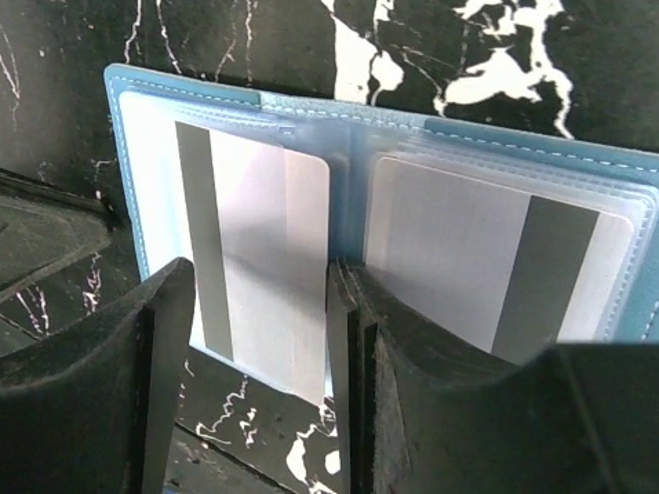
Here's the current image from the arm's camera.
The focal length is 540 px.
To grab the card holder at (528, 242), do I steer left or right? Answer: Right.
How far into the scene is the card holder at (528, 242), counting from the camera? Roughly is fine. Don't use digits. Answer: Twelve centimetres.
